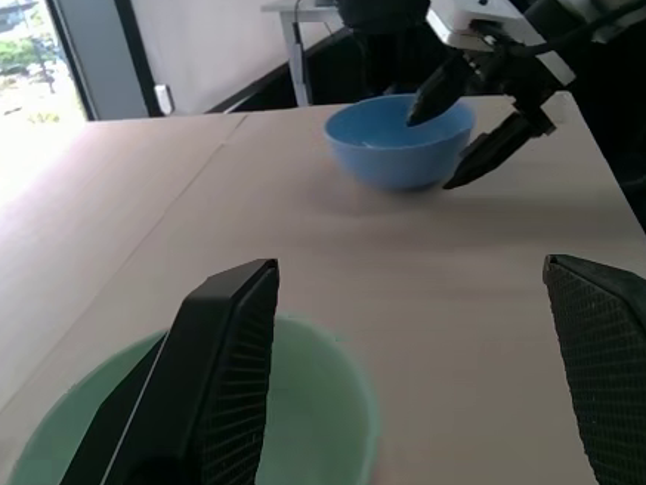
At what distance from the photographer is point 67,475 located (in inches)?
2.49

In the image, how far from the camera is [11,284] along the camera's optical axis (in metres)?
0.449

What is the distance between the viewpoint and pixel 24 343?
382 mm

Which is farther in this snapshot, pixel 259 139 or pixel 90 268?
pixel 259 139

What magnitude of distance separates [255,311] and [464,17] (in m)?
0.288

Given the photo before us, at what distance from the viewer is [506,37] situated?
33.4cm

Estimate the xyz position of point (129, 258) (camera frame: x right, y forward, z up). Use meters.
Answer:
(-0.148, 0.455, -0.012)

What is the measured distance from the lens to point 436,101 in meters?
0.423

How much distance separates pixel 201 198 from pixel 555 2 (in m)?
0.326

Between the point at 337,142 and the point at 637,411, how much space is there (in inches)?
16.28

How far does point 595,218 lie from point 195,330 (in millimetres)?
392

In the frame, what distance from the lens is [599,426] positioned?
0.264ft

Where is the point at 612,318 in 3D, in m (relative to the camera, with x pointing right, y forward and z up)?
(0.039, 0.075, -0.010)

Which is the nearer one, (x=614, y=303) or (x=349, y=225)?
(x=614, y=303)

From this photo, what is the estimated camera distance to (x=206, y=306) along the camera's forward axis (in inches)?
3.10

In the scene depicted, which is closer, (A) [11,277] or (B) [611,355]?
(B) [611,355]

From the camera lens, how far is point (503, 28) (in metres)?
0.331
